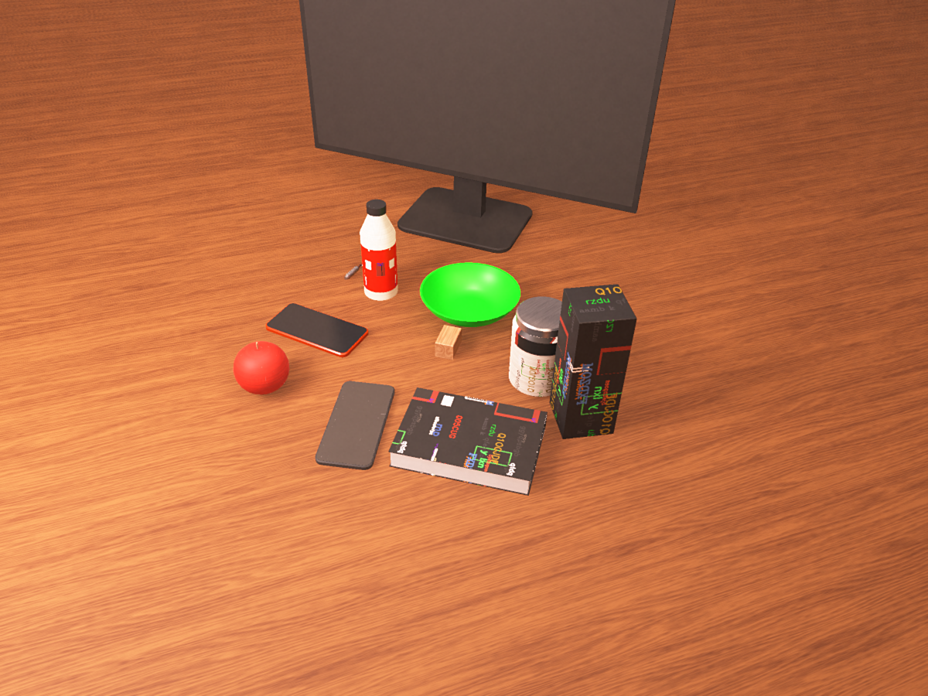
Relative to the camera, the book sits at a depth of 99.0 cm.
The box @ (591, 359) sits 94.9 cm from the camera.
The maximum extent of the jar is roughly 13.5 cm.
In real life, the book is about 18.1 cm long.
